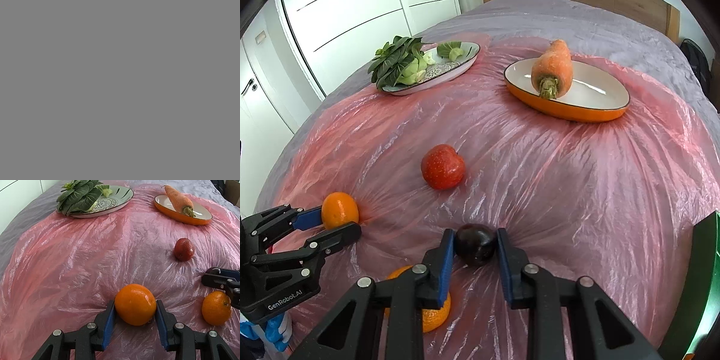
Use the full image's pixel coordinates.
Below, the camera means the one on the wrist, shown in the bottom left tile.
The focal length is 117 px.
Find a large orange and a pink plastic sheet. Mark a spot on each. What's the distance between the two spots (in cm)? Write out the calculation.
Large orange: pixel (135, 304), depth ≈ 9.8 cm
Pink plastic sheet: pixel (76, 258), depth ≈ 13.7 cm
Gap across the image ≈ 8.7 cm
Depth gap = 13.7 − 9.8 = 3.9 cm
Distance = √(gap across the image² + depth gap²) = √(8.7² + 3.9²) = 9.5 cm
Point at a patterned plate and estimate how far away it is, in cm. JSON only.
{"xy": [115, 203], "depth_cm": 27.7}
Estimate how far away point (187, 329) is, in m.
0.071
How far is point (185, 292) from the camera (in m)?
0.134
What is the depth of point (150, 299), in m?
0.104
